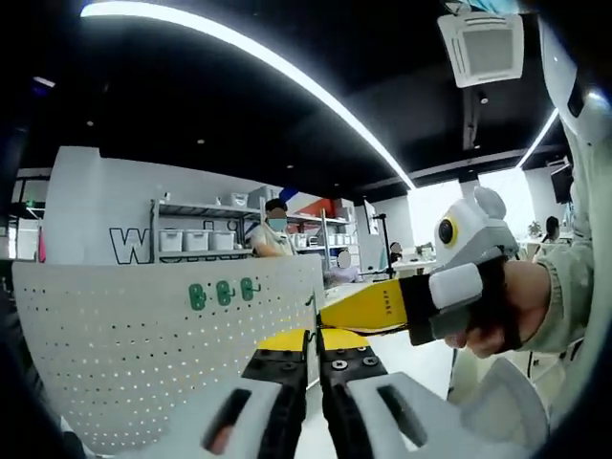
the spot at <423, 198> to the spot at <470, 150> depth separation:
1.81 metres
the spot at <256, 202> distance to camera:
2.97 metres
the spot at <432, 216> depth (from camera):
4.88 metres
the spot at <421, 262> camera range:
3.16 metres
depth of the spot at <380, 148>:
2.88 metres
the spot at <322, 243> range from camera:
3.82 metres
